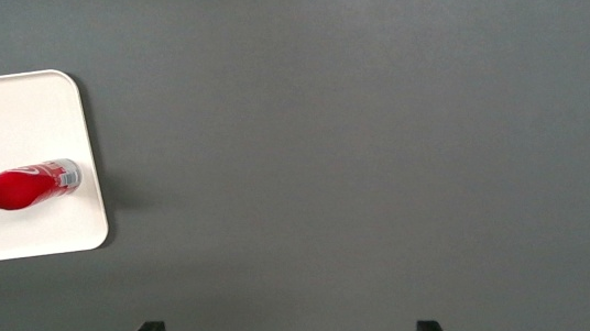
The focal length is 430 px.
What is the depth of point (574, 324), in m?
0.680
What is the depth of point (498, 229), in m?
0.649
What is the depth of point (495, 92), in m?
0.612
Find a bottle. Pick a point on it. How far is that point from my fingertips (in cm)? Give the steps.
Where the fingertips would meet: at (286, 328), depth ≈ 15.5 cm
Bottle: at (18, 188), depth ≈ 47.6 cm
Forward = object depth - fingertip depth = 47.6 - 15.5 = 32.1 cm
Right of the fingertips ≈ -32.5 cm
Down from the fingertips ≈ -4.7 cm
Straight-line distance = sqrt(forward^2 + right^2 + down^2) = sqrt(32.1^2 + (-32.5)^2 + (-4.7)^2) = 45.9 cm
